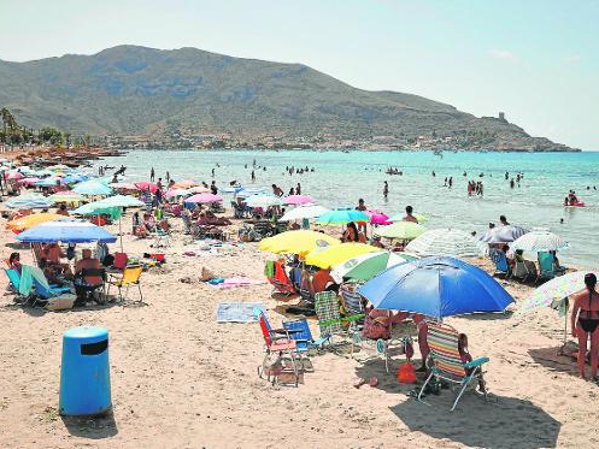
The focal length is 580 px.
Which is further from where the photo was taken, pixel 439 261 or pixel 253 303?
pixel 253 303

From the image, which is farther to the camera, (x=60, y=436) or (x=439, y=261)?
(x=439, y=261)

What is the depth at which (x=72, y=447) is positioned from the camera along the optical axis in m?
5.51

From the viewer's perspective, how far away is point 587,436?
604 cm

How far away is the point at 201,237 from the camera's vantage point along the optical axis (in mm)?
20164

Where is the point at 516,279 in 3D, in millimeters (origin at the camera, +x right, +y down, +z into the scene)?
(5291, 1354, 14007)

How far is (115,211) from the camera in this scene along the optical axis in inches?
743

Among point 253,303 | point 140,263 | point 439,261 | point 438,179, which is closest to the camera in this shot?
point 439,261

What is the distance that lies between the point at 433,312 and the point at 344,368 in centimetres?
202

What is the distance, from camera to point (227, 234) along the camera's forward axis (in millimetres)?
21049

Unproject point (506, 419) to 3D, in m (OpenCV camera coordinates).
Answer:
(2.31, 2.18, 6.42)

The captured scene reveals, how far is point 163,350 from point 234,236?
41.9ft

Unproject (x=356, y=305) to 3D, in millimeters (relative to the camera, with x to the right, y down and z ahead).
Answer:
(889, 1266, 9123)

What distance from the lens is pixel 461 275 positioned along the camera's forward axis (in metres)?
6.86

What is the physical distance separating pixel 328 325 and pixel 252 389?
185 cm

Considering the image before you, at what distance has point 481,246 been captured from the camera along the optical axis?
33.5ft

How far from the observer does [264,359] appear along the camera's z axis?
320 inches

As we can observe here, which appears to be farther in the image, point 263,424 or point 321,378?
point 321,378

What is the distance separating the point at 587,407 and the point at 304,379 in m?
3.44

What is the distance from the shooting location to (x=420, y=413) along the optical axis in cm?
657

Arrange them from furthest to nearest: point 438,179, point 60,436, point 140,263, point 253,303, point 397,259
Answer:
point 438,179 > point 140,263 > point 253,303 > point 397,259 > point 60,436

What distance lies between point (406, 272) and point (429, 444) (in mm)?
2085

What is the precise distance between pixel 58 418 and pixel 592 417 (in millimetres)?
5805
